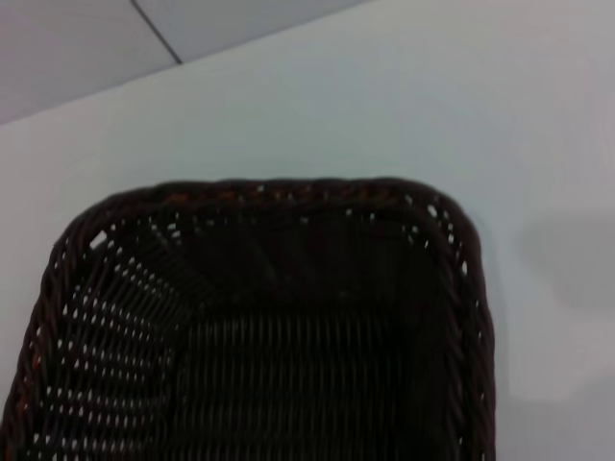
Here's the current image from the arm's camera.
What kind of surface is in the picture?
It is a plain, smooth, pale surface, like a white tabletop.

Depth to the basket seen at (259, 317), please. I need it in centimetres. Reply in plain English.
That's 35.8 centimeters.

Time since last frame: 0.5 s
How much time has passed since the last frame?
0.5 s

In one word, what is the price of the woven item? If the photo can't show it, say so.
Unknown

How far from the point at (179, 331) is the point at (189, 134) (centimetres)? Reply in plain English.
My estimate is 15.5 centimeters.

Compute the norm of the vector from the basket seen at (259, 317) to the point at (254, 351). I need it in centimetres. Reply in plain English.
It's about 2.1 centimeters.

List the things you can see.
A dark woven basket, a pale surface

